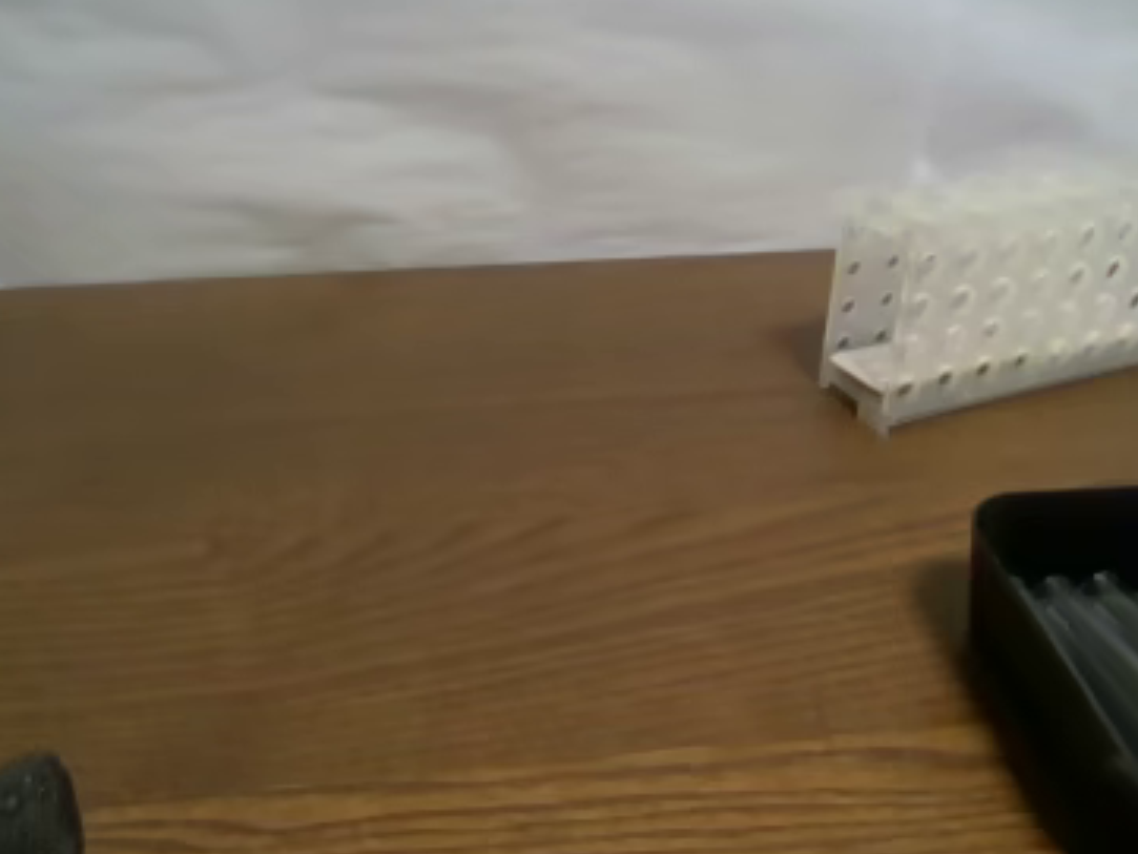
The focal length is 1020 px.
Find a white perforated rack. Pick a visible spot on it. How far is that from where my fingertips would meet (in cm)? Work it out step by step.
Where the fingertips would meet: at (572, 820), depth: about 9.7 cm
White perforated rack: at (1013, 272), depth: about 43.7 cm
Ahead = object depth - fingertip depth = 43.7 - 9.7 = 34.0 cm
Right of the fingertips: about 19.0 cm
Down from the fingertips: about -11.0 cm
Distance = sqrt(ahead^2 + right^2 + down^2) = sqrt(34.0^2 + 19.0^2 + (-11.0)^2) = 40.5 cm
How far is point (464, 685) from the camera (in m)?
0.333
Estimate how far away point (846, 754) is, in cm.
30.7
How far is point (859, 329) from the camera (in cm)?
46.3
